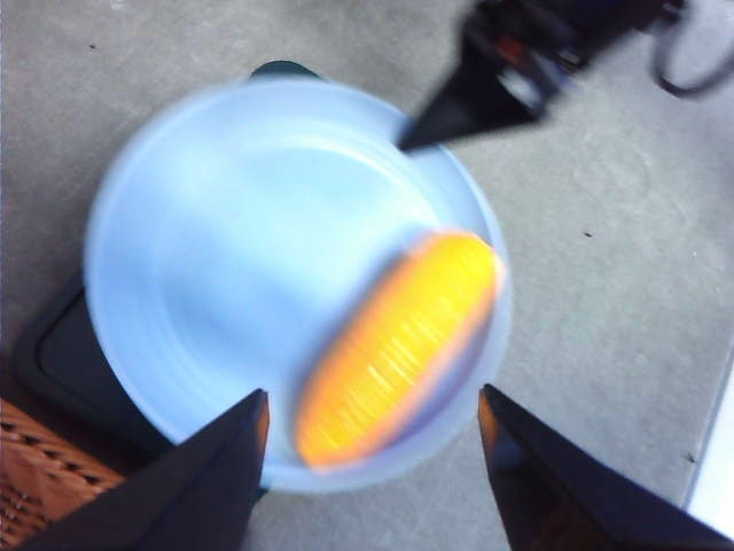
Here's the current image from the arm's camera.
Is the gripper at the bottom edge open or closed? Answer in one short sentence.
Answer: The gripper is open.
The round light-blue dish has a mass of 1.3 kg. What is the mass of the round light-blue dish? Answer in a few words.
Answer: 1.3 kg
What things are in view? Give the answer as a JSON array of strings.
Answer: ["light-blue plate", "yellow-orange corn cob", "brown woven basket", "dark object under the plate", "black gripper fingers", "black pointed device at the top", "grey surface", "white object at the right edge"]
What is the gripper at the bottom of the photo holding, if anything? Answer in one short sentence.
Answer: It isn't holding anything.
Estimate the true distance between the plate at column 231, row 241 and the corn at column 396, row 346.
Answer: The plate at column 231, row 241 and the corn at column 396, row 346 sit about 4 inches from each other.
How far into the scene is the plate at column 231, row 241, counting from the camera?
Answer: The estimated depth of the plate at column 231, row 241 from the camera is 11 inches.
